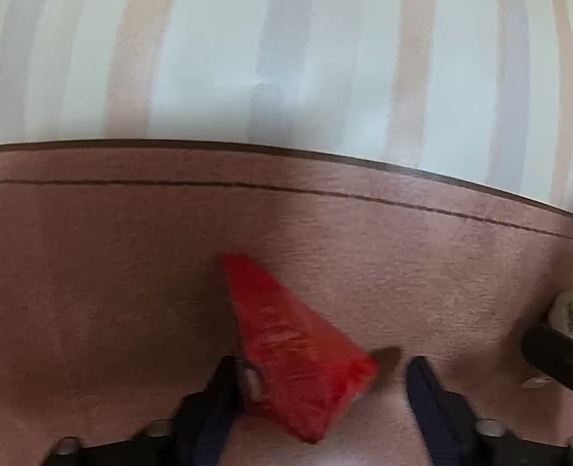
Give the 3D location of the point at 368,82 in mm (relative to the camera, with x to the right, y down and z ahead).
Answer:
(23, -45, 91)

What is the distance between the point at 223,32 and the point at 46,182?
0.07 metres

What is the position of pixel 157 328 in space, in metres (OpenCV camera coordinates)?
(-0.040, 0.028, 0.095)

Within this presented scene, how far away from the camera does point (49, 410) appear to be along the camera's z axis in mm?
91

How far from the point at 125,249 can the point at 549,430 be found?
0.25 meters

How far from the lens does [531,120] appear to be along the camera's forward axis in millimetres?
102

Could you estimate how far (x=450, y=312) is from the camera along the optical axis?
11.2cm

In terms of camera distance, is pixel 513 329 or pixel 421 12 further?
pixel 513 329

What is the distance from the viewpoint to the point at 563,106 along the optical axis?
0.10 meters

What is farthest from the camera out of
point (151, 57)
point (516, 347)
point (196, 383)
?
point (516, 347)

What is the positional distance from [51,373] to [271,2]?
0.14 meters

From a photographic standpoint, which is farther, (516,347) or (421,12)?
(516,347)

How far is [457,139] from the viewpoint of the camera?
99 mm

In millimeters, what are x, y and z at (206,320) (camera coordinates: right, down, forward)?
(-25, 26, 98)

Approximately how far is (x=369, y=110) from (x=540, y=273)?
103 millimetres

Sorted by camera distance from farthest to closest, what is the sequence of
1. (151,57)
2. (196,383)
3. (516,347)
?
(516,347) → (196,383) → (151,57)

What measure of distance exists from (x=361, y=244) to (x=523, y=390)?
5.11 inches

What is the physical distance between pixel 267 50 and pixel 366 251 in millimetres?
67

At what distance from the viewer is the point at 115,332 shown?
3.62 inches

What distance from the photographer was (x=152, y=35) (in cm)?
7.9

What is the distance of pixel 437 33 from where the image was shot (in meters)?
0.09

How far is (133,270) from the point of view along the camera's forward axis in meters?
0.09
